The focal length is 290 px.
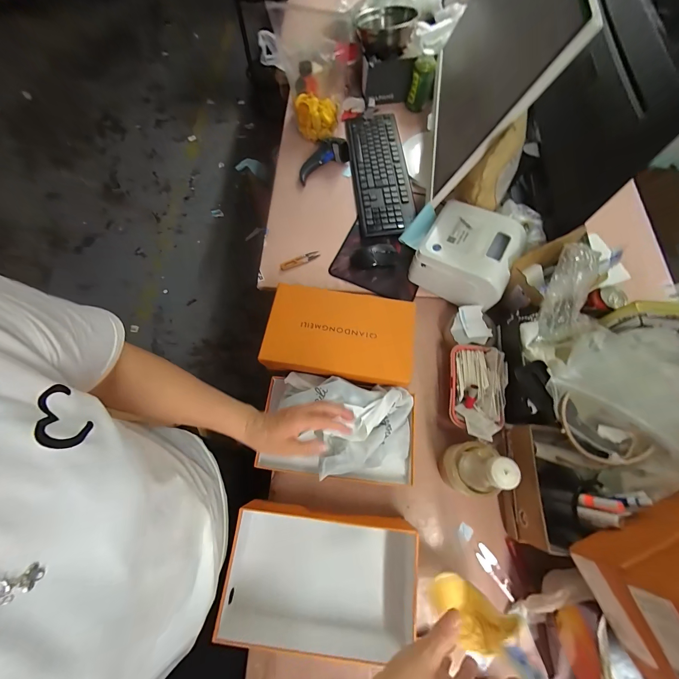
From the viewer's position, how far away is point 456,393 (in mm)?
572

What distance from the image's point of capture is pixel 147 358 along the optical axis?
0.376 meters

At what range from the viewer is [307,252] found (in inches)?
28.71

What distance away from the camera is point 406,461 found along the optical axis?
0.562m

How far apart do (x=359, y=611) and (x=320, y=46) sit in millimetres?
1344

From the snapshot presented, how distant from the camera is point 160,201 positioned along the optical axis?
5.236 feet

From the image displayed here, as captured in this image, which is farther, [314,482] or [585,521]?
[314,482]

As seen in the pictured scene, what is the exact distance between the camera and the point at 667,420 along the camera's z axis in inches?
16.78

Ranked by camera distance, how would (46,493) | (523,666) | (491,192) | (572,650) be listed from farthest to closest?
(491,192), (572,650), (523,666), (46,493)

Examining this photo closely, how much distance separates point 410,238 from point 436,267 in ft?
0.307

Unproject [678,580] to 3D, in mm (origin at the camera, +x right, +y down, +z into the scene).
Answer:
(321, 228, 278)

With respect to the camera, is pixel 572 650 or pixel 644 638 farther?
pixel 572 650

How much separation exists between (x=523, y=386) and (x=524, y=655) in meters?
0.346

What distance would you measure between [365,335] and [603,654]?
0.523 m

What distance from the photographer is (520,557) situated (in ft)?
1.644

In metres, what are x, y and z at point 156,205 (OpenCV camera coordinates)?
(-0.995, -0.729, 1.597)

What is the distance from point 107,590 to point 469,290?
668 millimetres

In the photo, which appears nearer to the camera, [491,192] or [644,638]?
[644,638]

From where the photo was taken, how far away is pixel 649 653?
0.320 m

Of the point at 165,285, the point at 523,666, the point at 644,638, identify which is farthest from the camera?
the point at 165,285

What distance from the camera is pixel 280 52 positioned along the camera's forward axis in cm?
84.9

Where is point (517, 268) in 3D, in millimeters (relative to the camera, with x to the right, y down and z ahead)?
(353, -141, 583)

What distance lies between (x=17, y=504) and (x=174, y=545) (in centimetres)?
17.7
